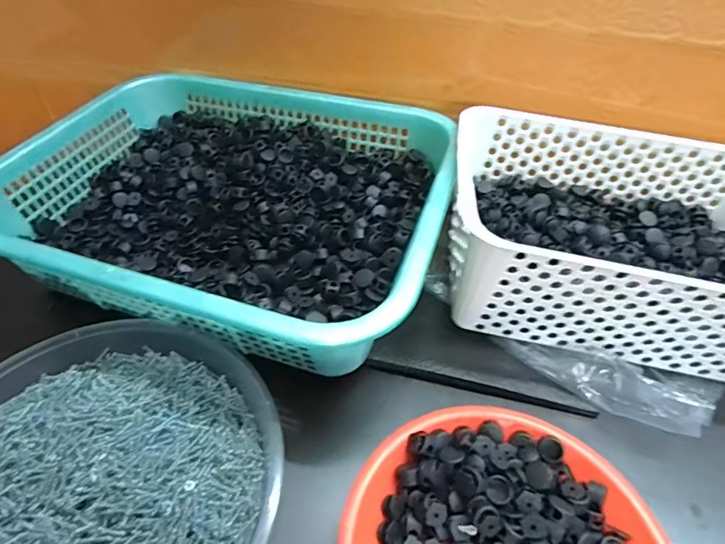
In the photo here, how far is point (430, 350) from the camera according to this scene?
39.3 cm

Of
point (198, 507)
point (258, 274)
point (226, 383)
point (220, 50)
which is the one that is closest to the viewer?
point (198, 507)

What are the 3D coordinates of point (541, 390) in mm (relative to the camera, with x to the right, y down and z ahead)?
(143, 94, 378)

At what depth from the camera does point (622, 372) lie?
0.352 metres

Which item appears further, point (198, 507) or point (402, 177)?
point (402, 177)

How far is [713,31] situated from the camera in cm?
39.7

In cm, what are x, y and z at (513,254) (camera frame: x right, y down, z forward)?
(10.2, -1.2, 31.8)

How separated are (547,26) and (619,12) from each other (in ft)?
0.190

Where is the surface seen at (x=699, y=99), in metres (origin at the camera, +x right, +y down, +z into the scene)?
(0.314, -0.161, 0.441)

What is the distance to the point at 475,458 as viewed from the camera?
30.9 cm

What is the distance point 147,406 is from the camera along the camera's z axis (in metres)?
0.321

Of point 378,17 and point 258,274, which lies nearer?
point 258,274

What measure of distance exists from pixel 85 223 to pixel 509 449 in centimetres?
42.6

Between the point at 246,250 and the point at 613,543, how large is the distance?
34.7 cm

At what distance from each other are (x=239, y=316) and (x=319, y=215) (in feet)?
0.605

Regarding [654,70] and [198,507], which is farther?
[654,70]

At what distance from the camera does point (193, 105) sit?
1.735 feet

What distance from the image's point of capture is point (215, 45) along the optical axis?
0.594 meters

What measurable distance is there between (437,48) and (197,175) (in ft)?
0.904

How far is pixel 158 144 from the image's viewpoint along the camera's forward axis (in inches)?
20.24

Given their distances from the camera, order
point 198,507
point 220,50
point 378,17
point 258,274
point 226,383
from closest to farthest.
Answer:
point 198,507, point 226,383, point 258,274, point 378,17, point 220,50

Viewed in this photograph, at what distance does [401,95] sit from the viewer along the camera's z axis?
50.6cm

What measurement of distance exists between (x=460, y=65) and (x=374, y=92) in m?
0.097
